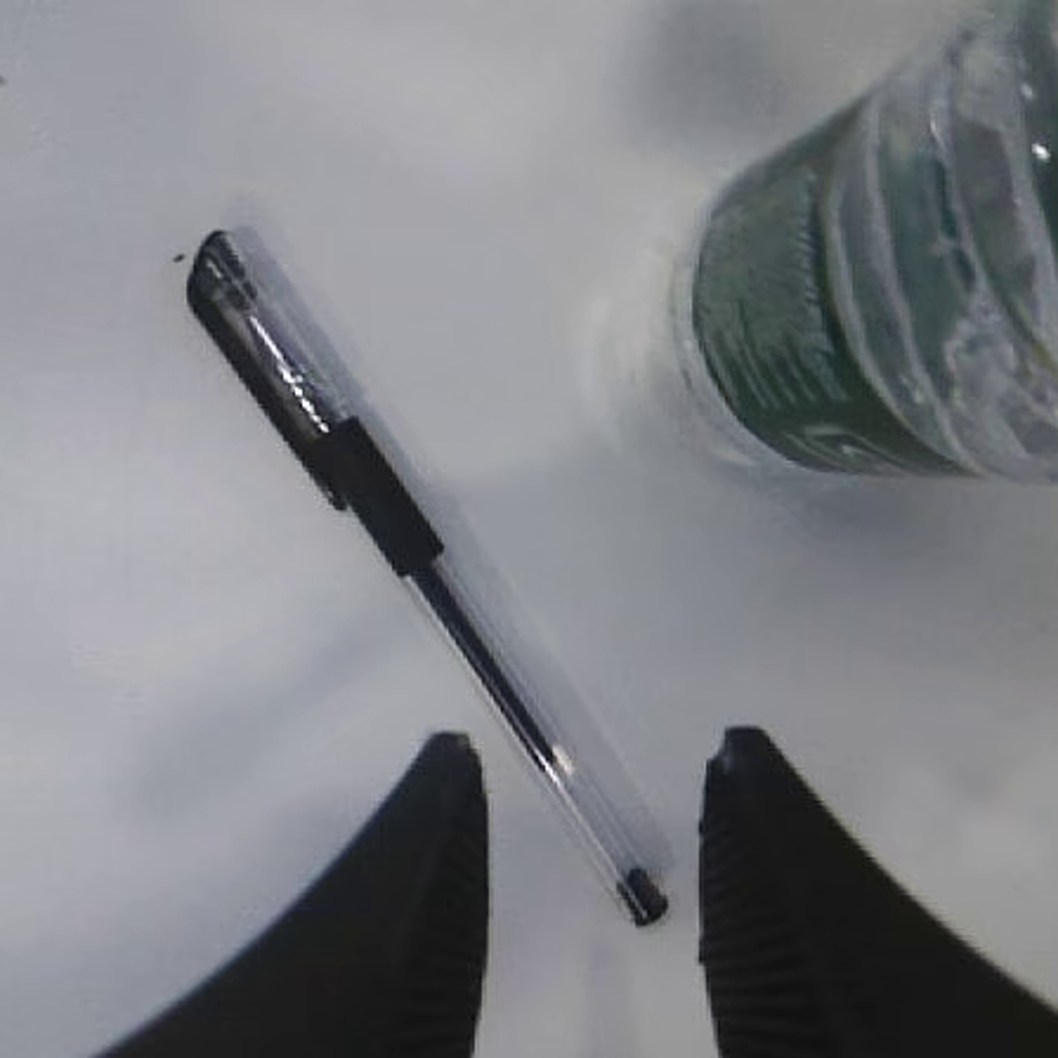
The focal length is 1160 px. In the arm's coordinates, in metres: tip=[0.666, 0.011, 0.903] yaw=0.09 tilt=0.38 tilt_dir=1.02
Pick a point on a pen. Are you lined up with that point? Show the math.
Pen: pixel (244, 317)
Where the gripper would land: (452, 589)
Offset right in the picture: about -0.037 m
Offset up in the picture: about 0.050 m
Picture right, in the arm's axes = (cos(yaw), sin(yaw)) = (cos(0.09), sin(0.09)) = (0.996, 0.090)
Picture up, in the arm's axes = (-sin(yaw), cos(yaw)) = (-0.090, 0.996)
Move = offset right * picture right + offset up * picture up = -0.037 * (0.996, 0.090) + 0.050 * (-0.090, 0.996) = (-0.041, 0.046) m
Goal = tip + move = (0.666, 0.011) + (-0.041, 0.046) = (0.625, 0.057) m
Length of the move = sqrt((-0.041)^2 + 0.046^2) = 0.062 m
Lined up (within 0.02 m)? 0.062 >= 0.02, so no
